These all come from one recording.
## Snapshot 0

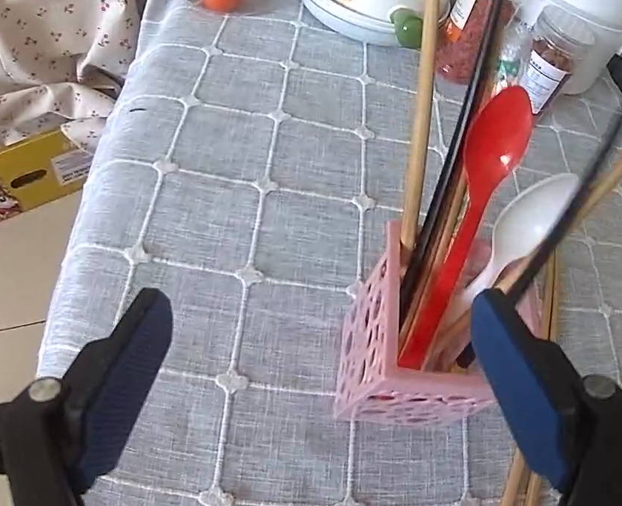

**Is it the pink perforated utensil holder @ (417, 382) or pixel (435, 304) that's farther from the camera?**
pixel (435, 304)

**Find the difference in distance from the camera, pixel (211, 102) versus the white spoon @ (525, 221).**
158 millimetres

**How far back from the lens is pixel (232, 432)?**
236 millimetres

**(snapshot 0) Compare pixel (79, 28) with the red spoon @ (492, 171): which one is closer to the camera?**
the red spoon @ (492, 171)

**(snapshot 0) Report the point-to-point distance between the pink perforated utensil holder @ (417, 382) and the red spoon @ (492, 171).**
89 millimetres

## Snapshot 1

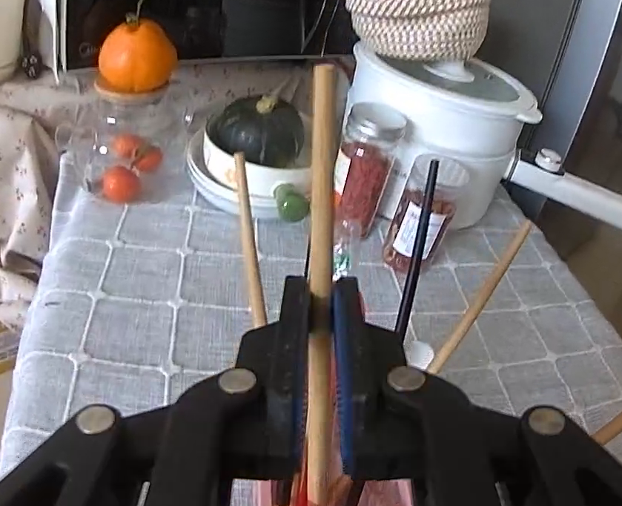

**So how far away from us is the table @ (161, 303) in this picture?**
384 millimetres

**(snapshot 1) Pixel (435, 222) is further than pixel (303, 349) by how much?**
342 millimetres

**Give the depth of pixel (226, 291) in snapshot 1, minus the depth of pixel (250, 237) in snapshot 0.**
114 millimetres

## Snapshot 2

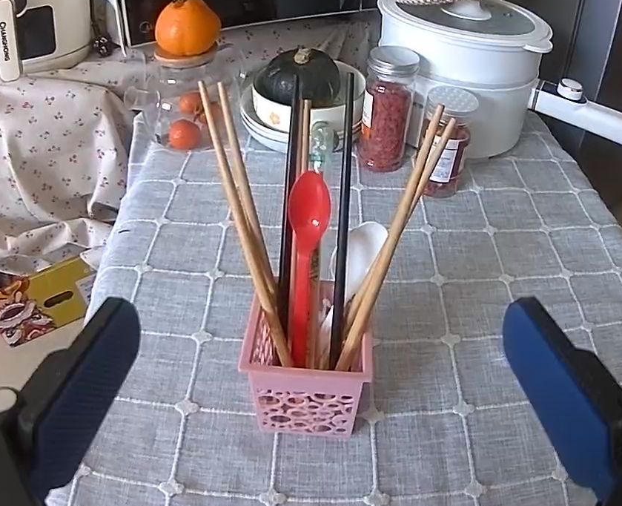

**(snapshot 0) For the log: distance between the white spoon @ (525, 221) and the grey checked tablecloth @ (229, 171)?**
206 millimetres

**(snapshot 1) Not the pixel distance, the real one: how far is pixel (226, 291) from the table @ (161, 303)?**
62 millimetres

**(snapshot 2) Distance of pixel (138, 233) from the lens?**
465 millimetres

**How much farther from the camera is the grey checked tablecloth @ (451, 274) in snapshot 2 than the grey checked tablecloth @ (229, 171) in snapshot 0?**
120 millimetres

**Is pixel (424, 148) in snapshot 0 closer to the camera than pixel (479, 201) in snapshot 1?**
yes

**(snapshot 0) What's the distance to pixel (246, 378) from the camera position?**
253 millimetres

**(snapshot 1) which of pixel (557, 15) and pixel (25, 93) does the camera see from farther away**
pixel (557, 15)

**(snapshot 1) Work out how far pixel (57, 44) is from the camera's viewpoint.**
422 millimetres

